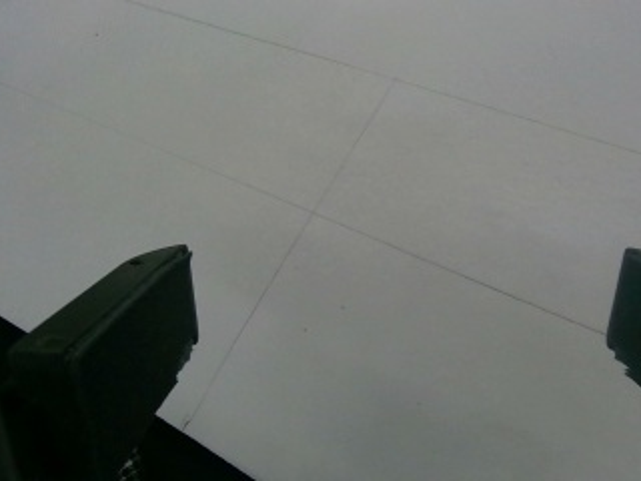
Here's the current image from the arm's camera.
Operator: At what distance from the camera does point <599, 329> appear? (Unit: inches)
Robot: 6.6 in, roughly.
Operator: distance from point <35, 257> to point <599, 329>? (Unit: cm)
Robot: Looks like 26.8 cm.
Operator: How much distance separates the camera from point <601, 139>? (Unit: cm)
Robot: About 20.4 cm.
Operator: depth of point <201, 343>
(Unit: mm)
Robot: Point <201, 343> sits about 197 mm away.
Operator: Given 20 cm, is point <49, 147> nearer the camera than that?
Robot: nope
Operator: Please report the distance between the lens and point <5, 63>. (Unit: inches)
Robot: It's roughly 11.9 in from the lens.
